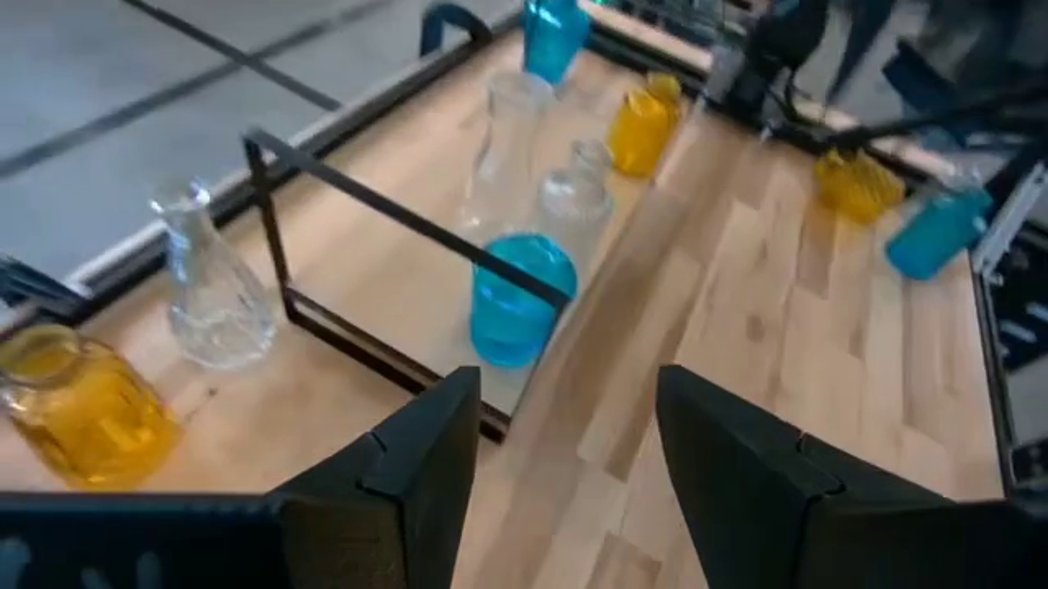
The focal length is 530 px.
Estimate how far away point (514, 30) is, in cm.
82.2
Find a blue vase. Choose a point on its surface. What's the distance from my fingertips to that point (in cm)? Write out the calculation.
Where the fingertips would meet: pixel (576, 391), depth ≈ 11.0 cm
Blue vase: pixel (544, 48), depth ≈ 70.9 cm
Forward = object depth - fingertip depth = 70.9 - 11.0 = 59.9 cm
Right of the fingertips ≈ 1.3 cm
Down from the fingertips ≈ -35.5 cm
Distance = √(forward² + right² + down²) = √(59.9² + 1.3² + (-35.5)²) = 69.6 cm
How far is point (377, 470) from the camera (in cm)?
6.4
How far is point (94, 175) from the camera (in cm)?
155.2
